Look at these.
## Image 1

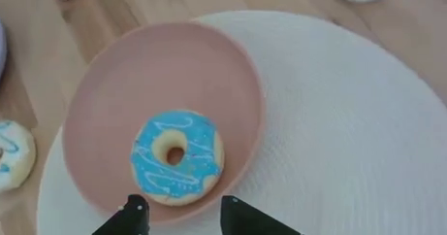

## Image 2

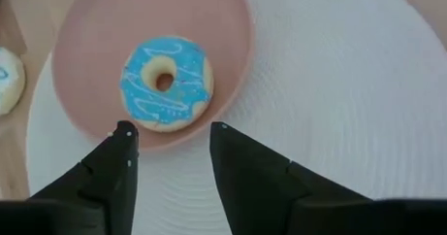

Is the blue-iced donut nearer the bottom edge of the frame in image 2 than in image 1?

no

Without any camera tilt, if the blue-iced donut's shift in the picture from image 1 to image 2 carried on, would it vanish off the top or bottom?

top

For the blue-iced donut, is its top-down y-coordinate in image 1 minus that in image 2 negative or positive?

positive

